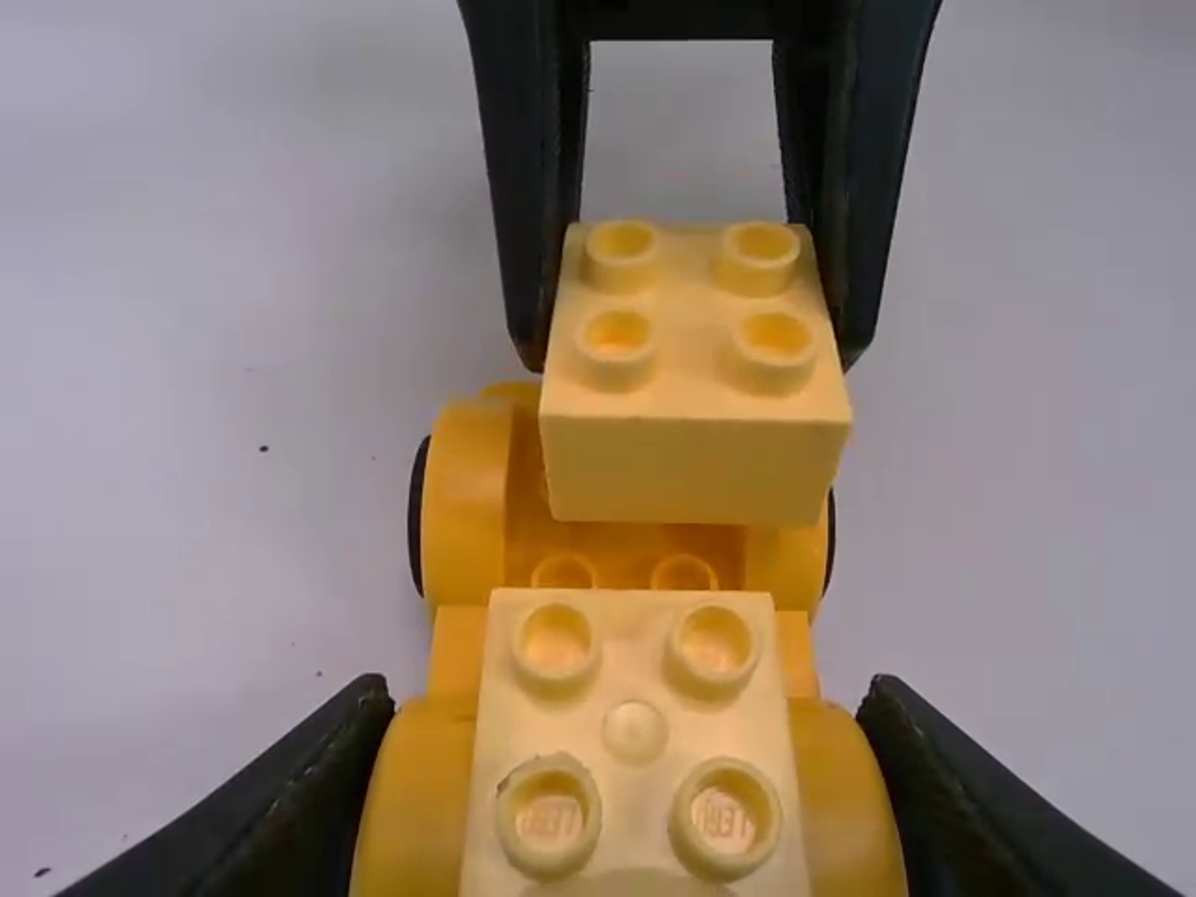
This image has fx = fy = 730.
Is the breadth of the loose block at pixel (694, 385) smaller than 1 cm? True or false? False
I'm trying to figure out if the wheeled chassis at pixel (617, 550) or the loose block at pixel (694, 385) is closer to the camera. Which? The loose block
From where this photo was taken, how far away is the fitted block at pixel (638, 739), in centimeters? 7 cm
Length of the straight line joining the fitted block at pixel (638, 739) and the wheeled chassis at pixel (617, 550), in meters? 0.04 m
